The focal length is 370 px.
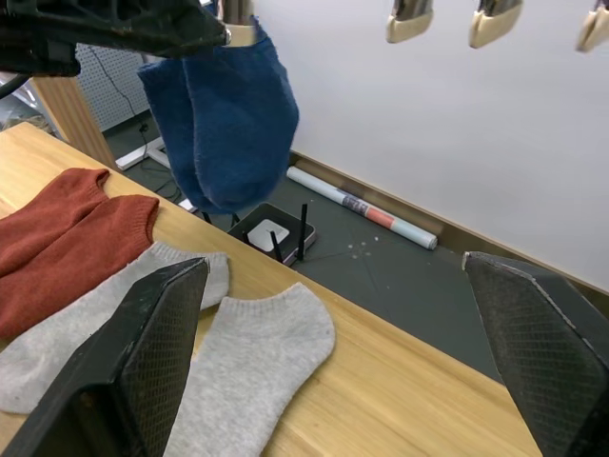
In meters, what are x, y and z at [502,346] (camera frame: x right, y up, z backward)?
(0.047, -0.028, -0.086)

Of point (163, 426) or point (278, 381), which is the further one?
point (278, 381)

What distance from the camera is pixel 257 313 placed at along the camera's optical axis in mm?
295

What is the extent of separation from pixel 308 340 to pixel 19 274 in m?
0.25

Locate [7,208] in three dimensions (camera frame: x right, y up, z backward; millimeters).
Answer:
(-311, 18, -384)

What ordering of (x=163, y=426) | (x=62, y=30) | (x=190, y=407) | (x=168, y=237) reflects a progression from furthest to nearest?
1. (x=168, y=237)
2. (x=190, y=407)
3. (x=62, y=30)
4. (x=163, y=426)

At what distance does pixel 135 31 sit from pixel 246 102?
0.384ft

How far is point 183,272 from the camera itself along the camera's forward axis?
88 mm

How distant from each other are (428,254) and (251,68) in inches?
41.55

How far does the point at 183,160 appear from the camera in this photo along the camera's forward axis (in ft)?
0.99

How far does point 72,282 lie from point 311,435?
22.6cm

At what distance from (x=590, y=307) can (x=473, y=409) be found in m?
0.21

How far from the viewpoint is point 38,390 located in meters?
0.26

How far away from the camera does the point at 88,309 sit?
0.953ft

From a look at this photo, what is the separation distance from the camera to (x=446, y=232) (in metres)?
1.16

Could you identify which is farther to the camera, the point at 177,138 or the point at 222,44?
the point at 177,138

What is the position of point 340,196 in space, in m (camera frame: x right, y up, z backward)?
(0.126, 0.105, -1.307)

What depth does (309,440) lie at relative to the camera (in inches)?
9.30

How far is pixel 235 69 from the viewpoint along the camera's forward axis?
23.7 cm

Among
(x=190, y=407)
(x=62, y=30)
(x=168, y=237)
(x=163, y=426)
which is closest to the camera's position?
(x=163, y=426)

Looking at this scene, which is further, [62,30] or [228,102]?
[228,102]

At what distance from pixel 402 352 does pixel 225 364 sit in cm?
13.1

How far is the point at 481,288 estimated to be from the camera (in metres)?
0.10
